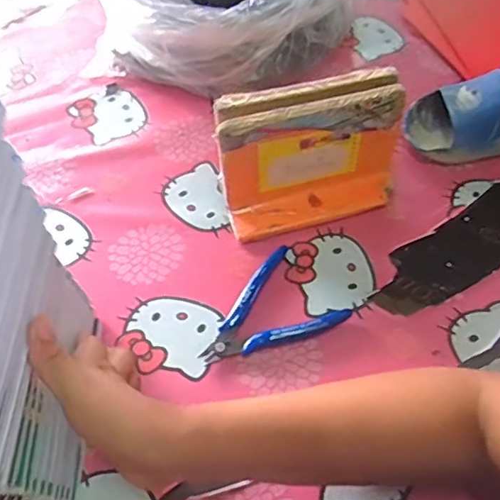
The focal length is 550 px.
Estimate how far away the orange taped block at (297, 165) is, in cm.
48.5
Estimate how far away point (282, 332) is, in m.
0.449
